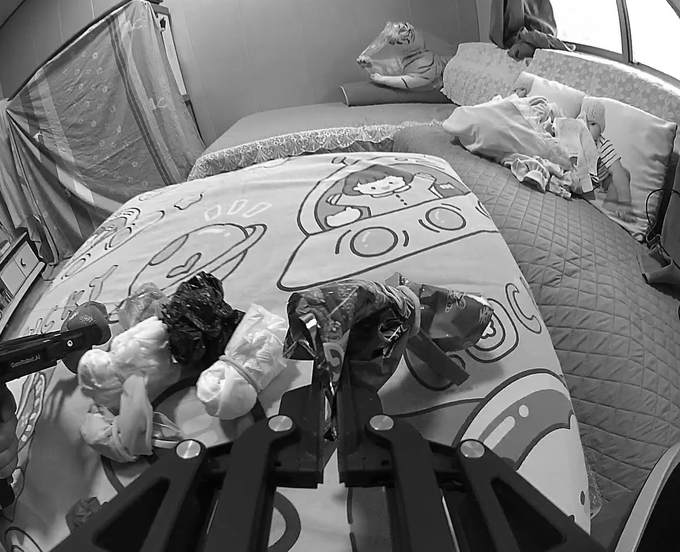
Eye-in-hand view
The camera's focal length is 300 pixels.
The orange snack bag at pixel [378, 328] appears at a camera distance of 124mm.
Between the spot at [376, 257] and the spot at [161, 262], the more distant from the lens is the spot at [161, 262].
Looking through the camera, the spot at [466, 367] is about 173mm away.
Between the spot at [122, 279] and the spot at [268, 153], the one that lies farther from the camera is the spot at [268, 153].
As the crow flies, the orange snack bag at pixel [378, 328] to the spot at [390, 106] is 1852mm.
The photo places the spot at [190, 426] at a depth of 165mm.
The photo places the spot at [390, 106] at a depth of 1600mm.
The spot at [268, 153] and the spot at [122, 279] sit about 1052mm from each other.
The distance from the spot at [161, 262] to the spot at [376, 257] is 263mm.
